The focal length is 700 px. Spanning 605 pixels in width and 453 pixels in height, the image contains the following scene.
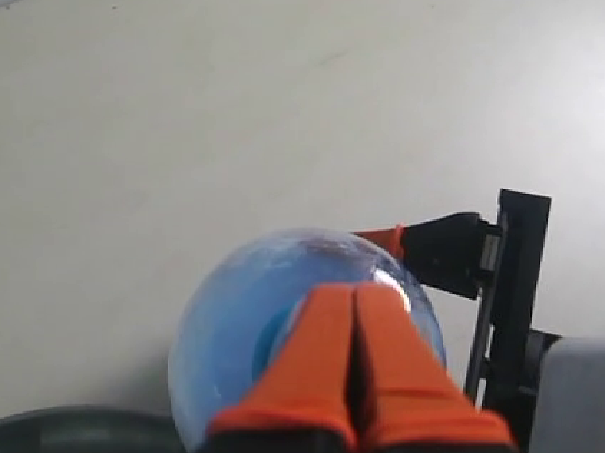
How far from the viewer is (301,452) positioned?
2.88 inches

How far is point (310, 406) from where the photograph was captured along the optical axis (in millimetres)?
82

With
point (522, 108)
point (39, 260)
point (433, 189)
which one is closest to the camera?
point (39, 260)

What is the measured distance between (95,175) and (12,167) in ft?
0.141

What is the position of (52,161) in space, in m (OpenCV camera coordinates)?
(-0.141, -0.038, 0.410)

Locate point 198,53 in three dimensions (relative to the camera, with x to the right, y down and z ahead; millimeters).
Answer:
(-70, -116, 470)

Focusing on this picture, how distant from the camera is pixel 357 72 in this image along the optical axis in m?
0.502

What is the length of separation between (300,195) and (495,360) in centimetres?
21.6

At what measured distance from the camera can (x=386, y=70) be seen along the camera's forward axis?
510mm

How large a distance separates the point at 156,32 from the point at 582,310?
33.7 cm

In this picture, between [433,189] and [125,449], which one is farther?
[433,189]

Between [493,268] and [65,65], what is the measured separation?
0.991 feet

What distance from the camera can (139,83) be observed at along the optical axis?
44.8cm

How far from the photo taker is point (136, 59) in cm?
45.5

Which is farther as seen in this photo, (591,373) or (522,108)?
(522,108)

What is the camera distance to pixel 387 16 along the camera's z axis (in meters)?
0.535

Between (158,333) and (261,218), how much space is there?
0.091 metres

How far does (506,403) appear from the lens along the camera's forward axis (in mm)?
243

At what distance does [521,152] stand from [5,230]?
34.5cm

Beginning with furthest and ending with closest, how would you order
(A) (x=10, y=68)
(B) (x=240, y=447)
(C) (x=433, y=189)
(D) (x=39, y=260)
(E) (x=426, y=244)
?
(C) (x=433, y=189)
(A) (x=10, y=68)
(D) (x=39, y=260)
(E) (x=426, y=244)
(B) (x=240, y=447)

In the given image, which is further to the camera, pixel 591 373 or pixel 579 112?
pixel 579 112

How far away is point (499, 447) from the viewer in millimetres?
75

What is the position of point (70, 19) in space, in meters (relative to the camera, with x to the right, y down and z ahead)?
(-0.148, -0.133, 0.454)
